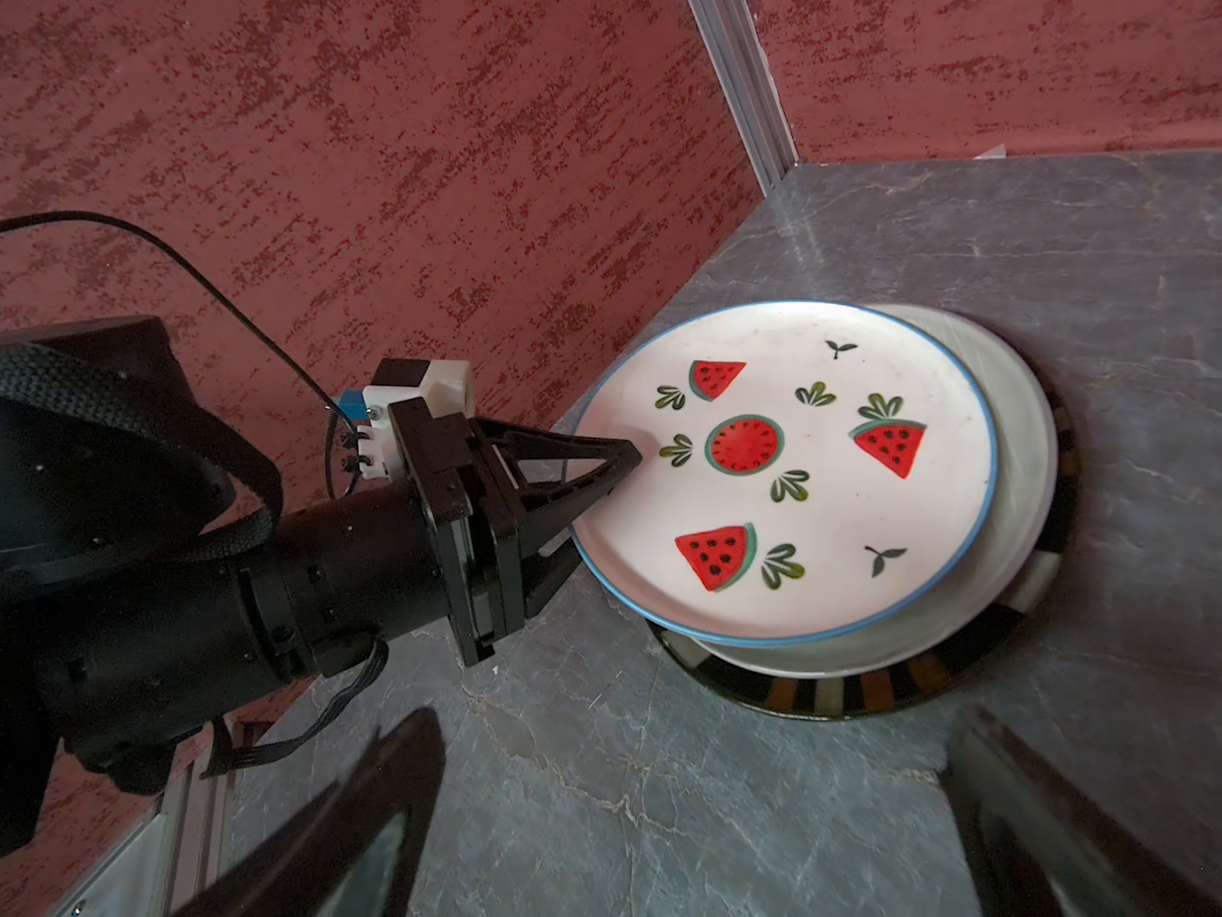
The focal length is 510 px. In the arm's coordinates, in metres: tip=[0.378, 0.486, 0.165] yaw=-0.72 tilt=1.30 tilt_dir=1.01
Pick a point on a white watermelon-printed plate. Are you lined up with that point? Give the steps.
White watermelon-printed plate: at (800, 504)
Spot straight below the gripper: (885, 876)
Gap right in the image ≈ 0.004 m
Gap up in the image ≈ 0.124 m
Image right, in the arm's axes = (cos(yaw), sin(yaw)) = (cos(-0.72), sin(-0.72)) = (0.752, -0.659)
Image up, in the arm's axes = (-sin(yaw), cos(yaw)) = (0.659, 0.752)
Move = gap right × image right + gap up × image up = 0.004 × (0.752, -0.659) + 0.124 × (0.659, 0.752) = (0.085, 0.091) m
Target = tip + move = (0.378, 0.486) + (0.085, 0.091) = (0.463, 0.577) m
Length of the move = √(0.085² + 0.091²) = 0.125 m
Lined up (within 0.02 m)? 0.125 ≥ 0.02, so no
